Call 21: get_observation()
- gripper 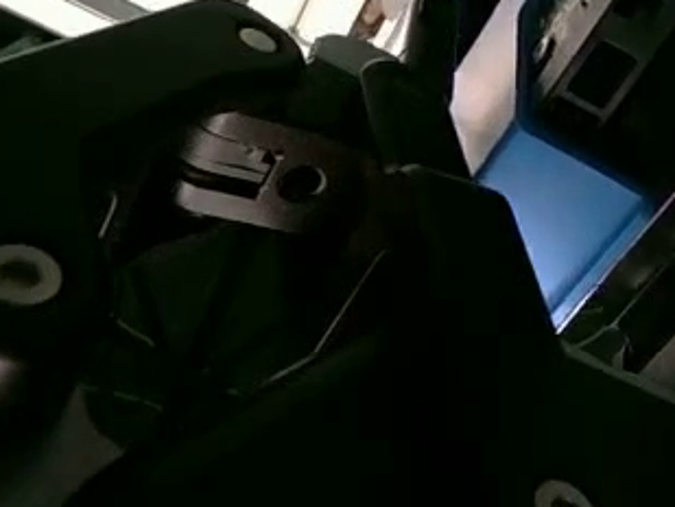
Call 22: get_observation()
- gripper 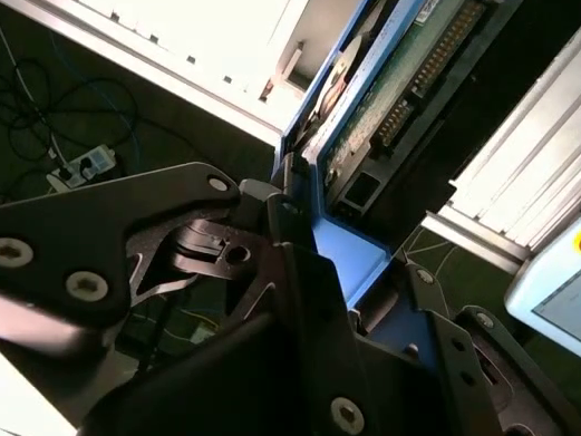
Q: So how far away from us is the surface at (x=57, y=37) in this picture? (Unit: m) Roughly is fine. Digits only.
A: 1.22
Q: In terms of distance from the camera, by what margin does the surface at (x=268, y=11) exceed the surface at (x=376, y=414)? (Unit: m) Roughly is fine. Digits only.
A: 0.35
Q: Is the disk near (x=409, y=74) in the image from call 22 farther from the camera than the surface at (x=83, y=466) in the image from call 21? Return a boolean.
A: True
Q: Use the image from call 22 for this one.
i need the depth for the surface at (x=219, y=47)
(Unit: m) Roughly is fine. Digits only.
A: 0.43
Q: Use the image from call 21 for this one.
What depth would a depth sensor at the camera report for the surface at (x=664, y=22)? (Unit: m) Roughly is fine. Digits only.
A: 0.10
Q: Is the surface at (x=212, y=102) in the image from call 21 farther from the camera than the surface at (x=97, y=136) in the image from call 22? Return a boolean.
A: False
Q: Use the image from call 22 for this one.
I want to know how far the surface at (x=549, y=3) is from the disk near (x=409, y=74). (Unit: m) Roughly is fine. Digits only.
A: 0.03
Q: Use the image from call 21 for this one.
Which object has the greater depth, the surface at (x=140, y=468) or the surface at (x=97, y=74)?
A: surface at (x=97, y=74)
